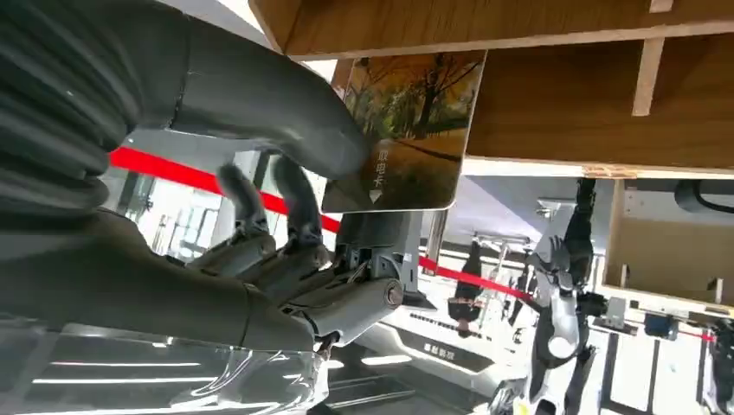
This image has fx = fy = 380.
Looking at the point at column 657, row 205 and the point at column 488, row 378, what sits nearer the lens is the point at column 657, row 205.
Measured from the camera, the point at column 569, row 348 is 1.56 m away.
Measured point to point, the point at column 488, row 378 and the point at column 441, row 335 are 1.20 m apart.
